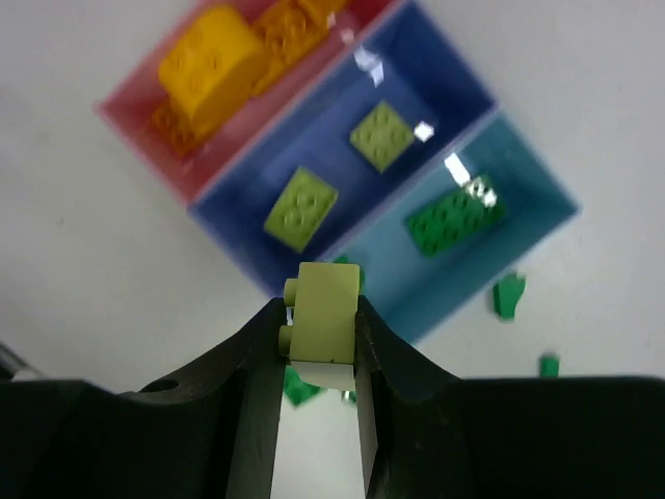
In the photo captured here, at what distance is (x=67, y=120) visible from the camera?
29.5cm

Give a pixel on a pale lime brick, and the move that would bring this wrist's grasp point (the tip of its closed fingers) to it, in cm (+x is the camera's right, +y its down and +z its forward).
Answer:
(324, 312), offset (0.2, -0.1, -2.5)

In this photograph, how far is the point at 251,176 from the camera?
282mm

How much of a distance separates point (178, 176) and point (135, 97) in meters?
0.051

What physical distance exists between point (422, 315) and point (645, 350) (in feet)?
0.637

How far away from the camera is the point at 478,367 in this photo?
321 mm

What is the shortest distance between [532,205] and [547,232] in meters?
0.043

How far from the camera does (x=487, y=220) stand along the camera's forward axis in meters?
0.286

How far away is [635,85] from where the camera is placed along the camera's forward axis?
27.9cm

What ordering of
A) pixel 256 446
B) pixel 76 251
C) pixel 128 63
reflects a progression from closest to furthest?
pixel 256 446 → pixel 128 63 → pixel 76 251

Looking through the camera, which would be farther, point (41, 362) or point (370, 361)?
point (41, 362)

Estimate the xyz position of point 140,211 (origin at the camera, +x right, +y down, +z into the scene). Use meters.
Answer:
(-0.145, -0.031, 0.306)

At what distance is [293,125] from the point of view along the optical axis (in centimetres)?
24.8

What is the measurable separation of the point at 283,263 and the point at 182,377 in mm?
214

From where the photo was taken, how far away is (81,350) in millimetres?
329

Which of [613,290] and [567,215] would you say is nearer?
[567,215]

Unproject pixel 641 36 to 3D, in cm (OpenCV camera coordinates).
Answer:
(20.7, -14.5, 27.4)

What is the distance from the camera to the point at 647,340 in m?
0.312
